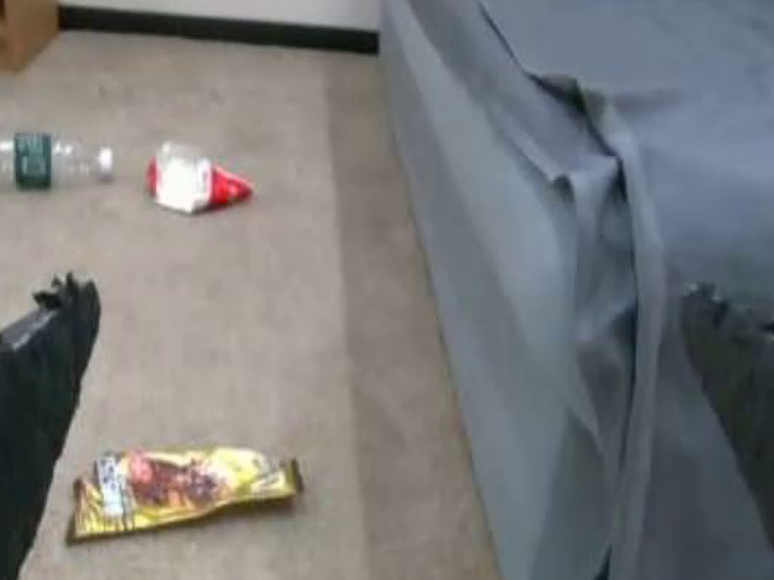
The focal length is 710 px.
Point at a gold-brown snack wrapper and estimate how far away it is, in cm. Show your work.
Location: (135, 488)
Edges: (75, 500), (295, 461)
Apparent size = √((295 − 75)² + (500 − 461)²) = 223 px
Actual size ≈ 19.8 cm
Distance from the camera = focal length × actual size ÷ apparent size = 710 × 19.8 ÷ 223 = 63.0 cm
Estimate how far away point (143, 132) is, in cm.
131.3
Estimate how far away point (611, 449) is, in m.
0.403
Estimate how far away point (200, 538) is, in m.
0.618
